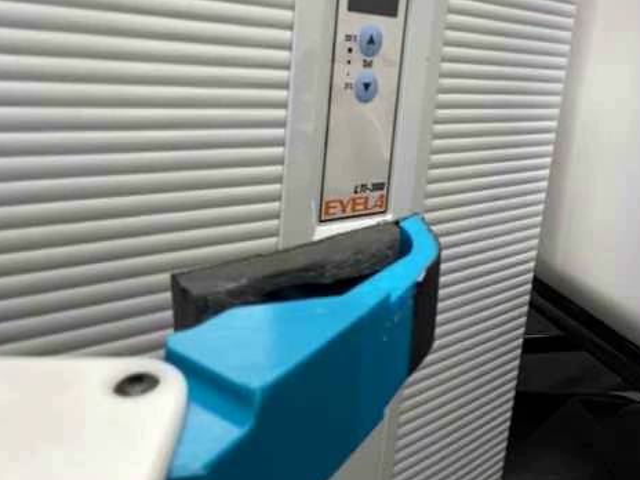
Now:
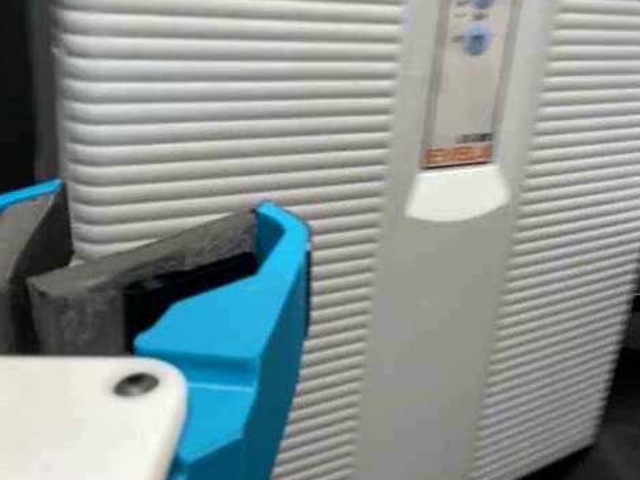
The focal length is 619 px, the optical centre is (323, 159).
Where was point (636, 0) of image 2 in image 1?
[509, 51]
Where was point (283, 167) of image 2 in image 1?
[165, 224]
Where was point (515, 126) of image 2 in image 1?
[407, 174]
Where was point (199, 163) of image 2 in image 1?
[64, 223]
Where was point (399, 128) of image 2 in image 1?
[292, 178]
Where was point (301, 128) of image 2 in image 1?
[185, 181]
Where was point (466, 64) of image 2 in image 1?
[358, 110]
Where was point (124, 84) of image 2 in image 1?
out of view
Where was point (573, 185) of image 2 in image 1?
[463, 232]
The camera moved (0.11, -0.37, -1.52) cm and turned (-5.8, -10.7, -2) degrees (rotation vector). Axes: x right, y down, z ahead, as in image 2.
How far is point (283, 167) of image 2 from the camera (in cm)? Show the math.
Same point in image 1: (165, 224)
Lens distortion: small
Without the rotation = (165, 224) rotated by (5.8, 10.7, 2) degrees = (283, 157)
Shift in y = 157 - 167 = -10 px
Pixels from centre = 157 - 159 = -2 px
Depth = (focal length × move down - pixels from centre × move ahead) / shift = (619 × (-0.37) - (-2) × (-1.52)) / (-10) = (-229.03 - 3.04) / (-10) = -232.07 / (-10) = 23.2 cm
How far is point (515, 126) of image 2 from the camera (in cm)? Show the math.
Same point in image 1: (407, 174)
Lens distortion: small
Without the rotation = (407, 174) rotated by (5.8, 10.7, 2) degrees = (530, 115)
Shift in x = 530 - 515 = 15 px
Pixels from centre = 530 - 323 = 207 px
Depth = (focal length × move right - pixels from centre × move ahead) / shift = (619 × 0.11 - 207 × (-1.52)) / 15 = (68.09 - (-314.64)) / 15 = 382.73 / 15 = 25.5 cm
